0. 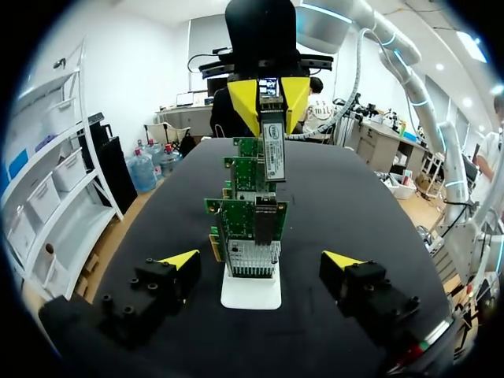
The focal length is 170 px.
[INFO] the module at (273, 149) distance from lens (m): 0.12
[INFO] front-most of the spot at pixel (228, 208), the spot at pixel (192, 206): spot at pixel (228, 208)
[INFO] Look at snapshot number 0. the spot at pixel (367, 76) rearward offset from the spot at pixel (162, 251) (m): 1.79
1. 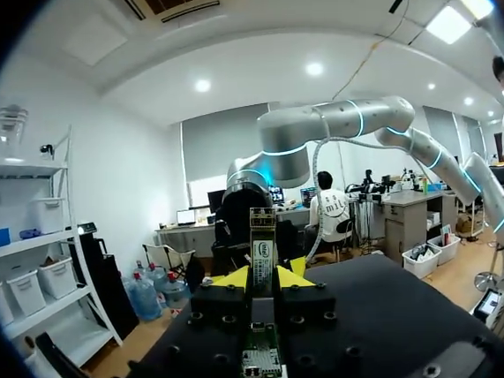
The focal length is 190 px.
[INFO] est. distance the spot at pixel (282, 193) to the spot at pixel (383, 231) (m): 1.59
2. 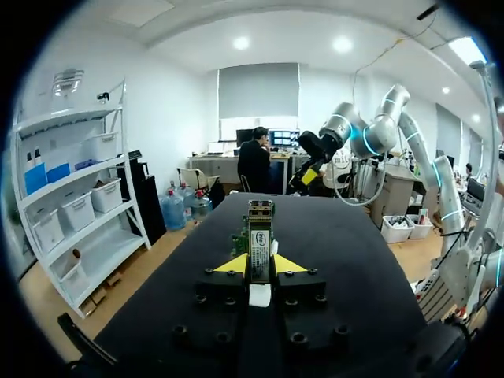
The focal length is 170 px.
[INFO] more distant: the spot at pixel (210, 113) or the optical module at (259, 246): spot at pixel (210, 113)
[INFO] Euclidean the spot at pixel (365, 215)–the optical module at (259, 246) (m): 0.69
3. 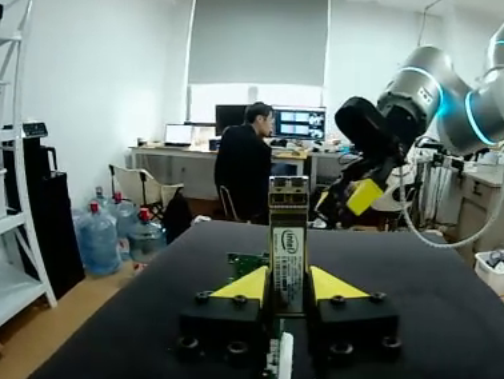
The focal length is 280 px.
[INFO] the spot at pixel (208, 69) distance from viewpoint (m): 3.10
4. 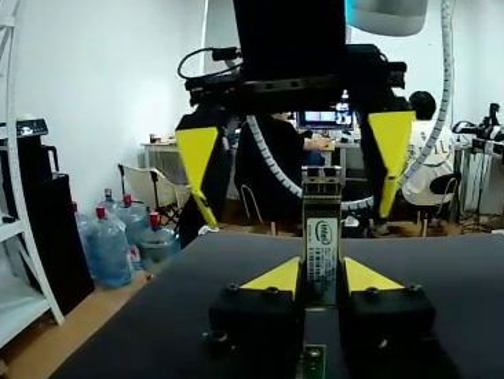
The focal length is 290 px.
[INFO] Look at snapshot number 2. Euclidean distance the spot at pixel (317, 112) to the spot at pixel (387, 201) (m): 2.05
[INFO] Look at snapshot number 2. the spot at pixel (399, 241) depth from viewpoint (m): 1.37
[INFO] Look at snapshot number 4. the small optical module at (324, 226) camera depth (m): 0.13
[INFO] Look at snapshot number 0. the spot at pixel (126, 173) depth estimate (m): 1.28
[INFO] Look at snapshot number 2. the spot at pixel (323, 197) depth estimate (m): 0.83
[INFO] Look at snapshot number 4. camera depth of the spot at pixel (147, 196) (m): 2.04
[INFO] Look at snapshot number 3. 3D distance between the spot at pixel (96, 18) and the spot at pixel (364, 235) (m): 2.55
